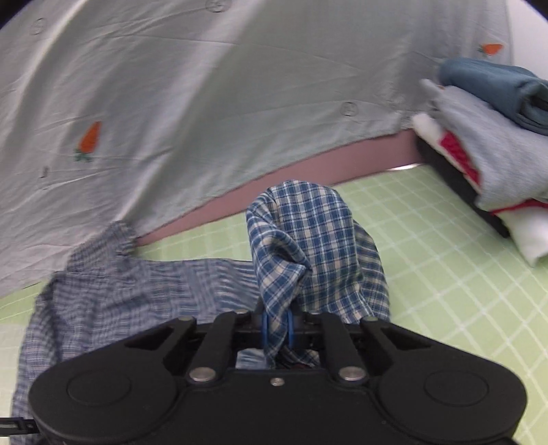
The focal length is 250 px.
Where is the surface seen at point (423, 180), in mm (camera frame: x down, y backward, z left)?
(-104, -406, -263)

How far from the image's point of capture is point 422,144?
42.2 cm

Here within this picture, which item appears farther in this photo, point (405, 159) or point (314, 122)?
point (405, 159)

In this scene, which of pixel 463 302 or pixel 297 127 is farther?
pixel 297 127

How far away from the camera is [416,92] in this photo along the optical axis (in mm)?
390

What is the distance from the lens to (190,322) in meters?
0.084

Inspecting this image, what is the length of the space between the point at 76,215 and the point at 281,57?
437 millimetres

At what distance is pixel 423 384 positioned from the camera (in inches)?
1.81

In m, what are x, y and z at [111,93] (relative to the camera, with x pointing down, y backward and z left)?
(-0.202, -0.257, 0.236)

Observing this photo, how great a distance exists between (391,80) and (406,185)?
19.9cm

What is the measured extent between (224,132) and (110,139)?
0.181 meters

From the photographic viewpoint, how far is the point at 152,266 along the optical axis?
30.7 centimetres

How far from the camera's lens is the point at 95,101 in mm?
252

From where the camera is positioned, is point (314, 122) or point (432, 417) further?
point (314, 122)

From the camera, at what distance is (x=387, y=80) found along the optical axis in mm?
370

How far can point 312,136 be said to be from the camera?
0.406m

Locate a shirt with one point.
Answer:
(308, 240)

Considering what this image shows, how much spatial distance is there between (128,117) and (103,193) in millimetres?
132
